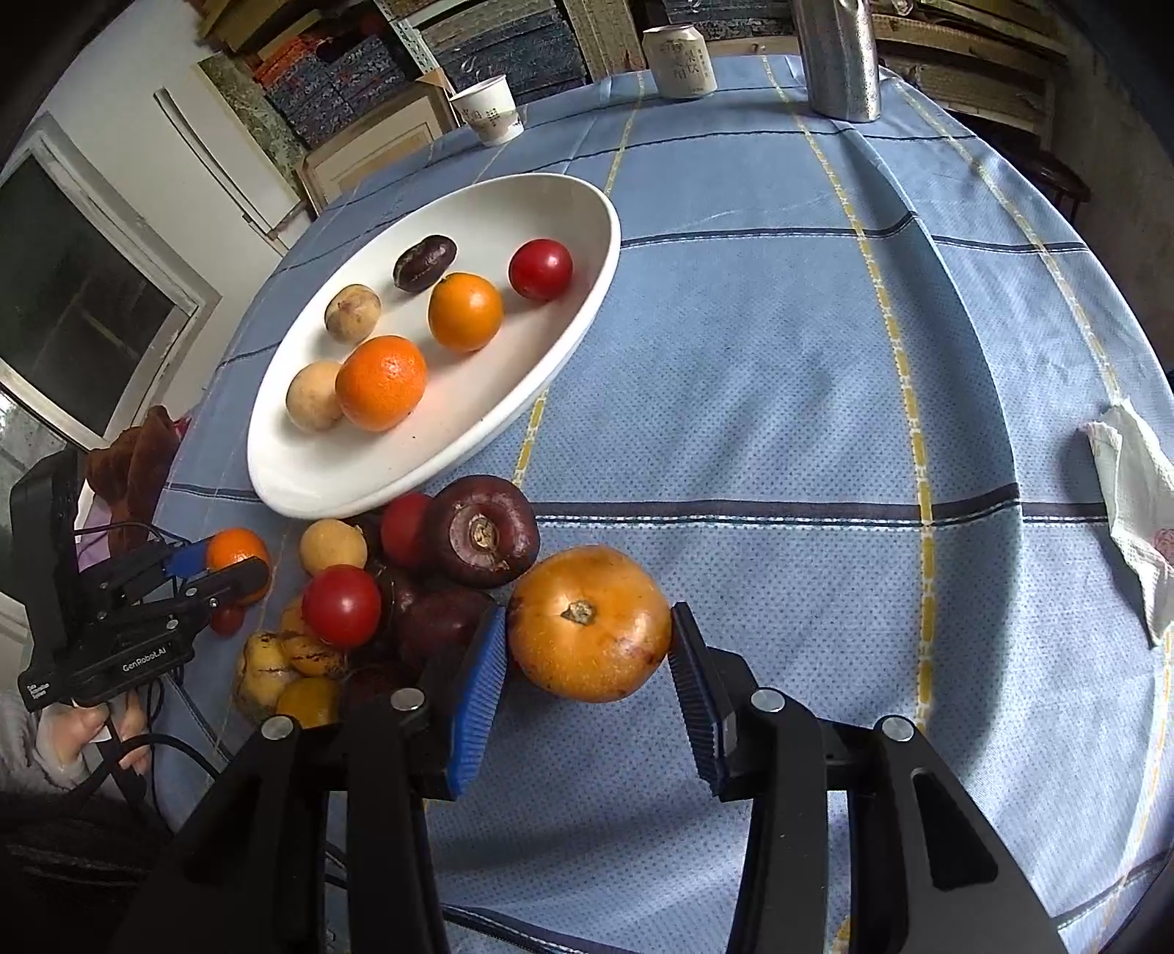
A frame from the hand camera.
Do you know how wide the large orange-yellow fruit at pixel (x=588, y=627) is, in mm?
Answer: around 42 millimetres
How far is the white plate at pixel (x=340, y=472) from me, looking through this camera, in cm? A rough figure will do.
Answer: around 22 centimetres
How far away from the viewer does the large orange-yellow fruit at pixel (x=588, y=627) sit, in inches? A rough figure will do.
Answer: around 4 inches
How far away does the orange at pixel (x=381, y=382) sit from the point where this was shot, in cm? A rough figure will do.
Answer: around 18 centimetres
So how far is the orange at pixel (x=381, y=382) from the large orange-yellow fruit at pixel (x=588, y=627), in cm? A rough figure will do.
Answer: around 15 centimetres
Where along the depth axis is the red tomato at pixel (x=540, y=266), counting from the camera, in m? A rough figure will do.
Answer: around 0.19 metres
